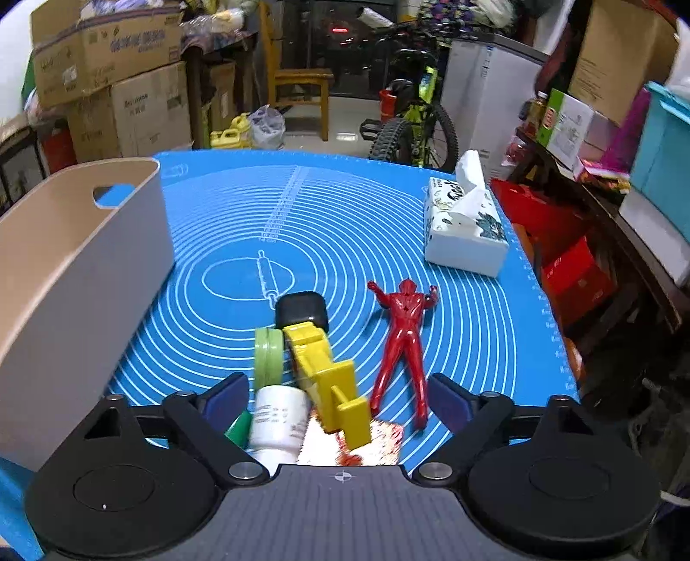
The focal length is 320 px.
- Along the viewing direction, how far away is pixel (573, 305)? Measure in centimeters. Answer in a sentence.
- The depth of pixel (573, 305) is 72.4 cm.
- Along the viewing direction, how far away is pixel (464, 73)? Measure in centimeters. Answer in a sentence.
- The depth of pixel (464, 73) is 123.1 cm.
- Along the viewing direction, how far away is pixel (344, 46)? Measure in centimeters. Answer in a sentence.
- The depth of pixel (344, 46) is 231.3 cm.
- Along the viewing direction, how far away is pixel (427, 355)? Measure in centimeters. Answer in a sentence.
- The depth of pixel (427, 355) is 28.1 cm.
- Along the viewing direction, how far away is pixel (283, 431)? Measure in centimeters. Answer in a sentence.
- The depth of pixel (283, 431) is 18.8 cm.
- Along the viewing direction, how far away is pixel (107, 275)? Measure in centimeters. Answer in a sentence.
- The depth of pixel (107, 275) is 19.8 cm.
